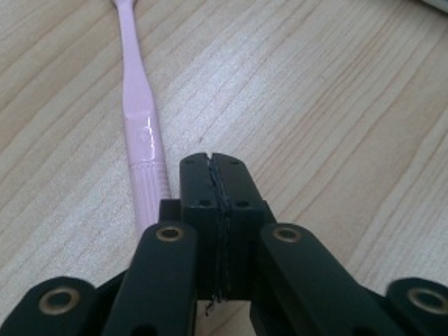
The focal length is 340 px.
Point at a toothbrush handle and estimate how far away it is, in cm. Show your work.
Position in the image: (134, 118)
Opposite edges: (124, 118), (156, 114)
Size in pixels = √((156 − 124)² + (118 − 114)²) = 32 px
Physical size ≈ 1.2 cm
Depth = focal length × physical size / size in pixels = 340 × 1.2 / 32 = 12.8 cm
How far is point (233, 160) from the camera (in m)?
0.104
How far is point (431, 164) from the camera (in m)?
0.127
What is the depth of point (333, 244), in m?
0.117
